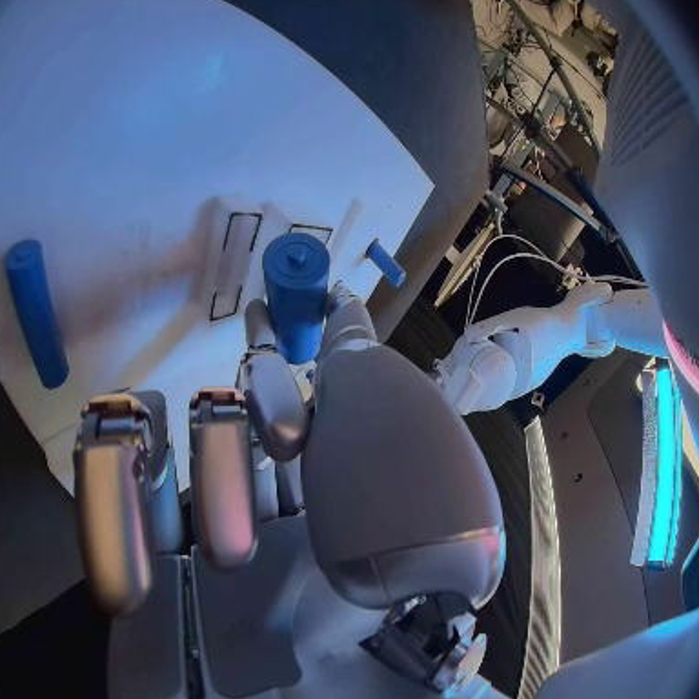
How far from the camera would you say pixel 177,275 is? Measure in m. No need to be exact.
About 0.10 m.

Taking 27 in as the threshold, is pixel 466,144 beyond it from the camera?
nope

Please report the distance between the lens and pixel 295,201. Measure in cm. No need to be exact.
Depth: 13 cm.

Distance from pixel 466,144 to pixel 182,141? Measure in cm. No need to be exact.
It's about 36 cm.

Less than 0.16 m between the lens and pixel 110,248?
yep

